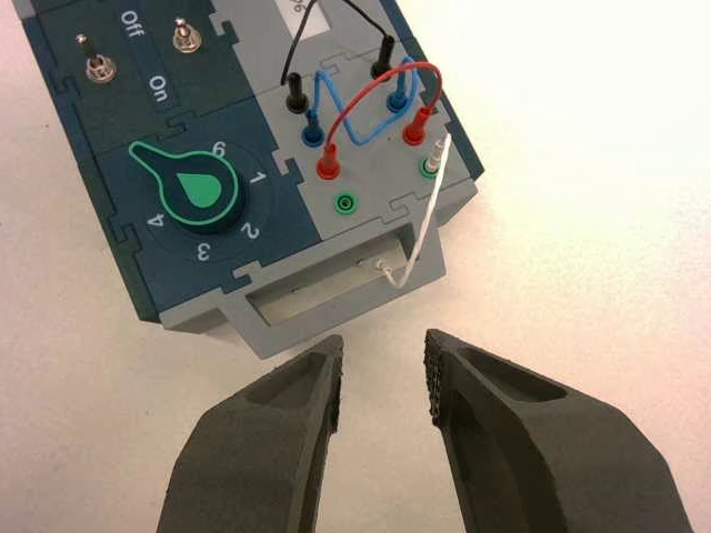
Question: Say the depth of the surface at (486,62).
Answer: around 40.3 cm

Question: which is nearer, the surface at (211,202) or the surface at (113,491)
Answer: the surface at (211,202)

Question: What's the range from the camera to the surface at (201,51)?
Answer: around 29.0 cm

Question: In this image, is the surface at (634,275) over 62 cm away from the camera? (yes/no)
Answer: no

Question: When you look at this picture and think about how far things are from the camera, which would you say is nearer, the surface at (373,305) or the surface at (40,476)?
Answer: the surface at (373,305)

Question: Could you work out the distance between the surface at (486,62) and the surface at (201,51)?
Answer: around 24.0 cm

